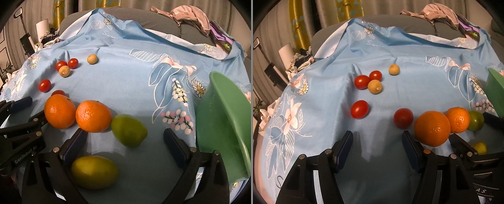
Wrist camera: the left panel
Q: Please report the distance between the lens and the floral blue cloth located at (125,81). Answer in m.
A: approx. 0.181 metres
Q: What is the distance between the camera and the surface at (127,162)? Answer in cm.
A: approx. 9.1 centimetres
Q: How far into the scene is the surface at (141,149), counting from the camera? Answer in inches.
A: approx. 4.0 inches
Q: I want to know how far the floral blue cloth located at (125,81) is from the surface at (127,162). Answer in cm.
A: approx. 13.9 centimetres
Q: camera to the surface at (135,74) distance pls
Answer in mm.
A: approx. 199 millimetres
